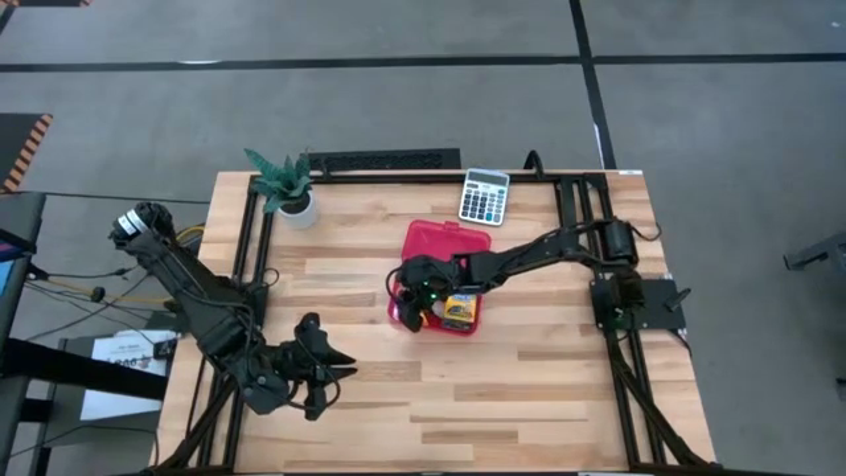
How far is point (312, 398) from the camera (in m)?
0.668
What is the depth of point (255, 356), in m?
0.640
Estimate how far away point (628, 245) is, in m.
0.691
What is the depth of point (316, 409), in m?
0.659
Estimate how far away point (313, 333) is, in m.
0.681
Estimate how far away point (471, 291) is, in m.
0.811
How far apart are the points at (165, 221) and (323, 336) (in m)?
0.327
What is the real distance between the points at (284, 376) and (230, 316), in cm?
13.4
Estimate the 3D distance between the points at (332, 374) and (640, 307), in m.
0.655
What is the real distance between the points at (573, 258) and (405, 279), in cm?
33.3
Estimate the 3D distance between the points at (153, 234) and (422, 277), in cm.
45.0
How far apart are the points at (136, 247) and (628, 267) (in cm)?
78.2
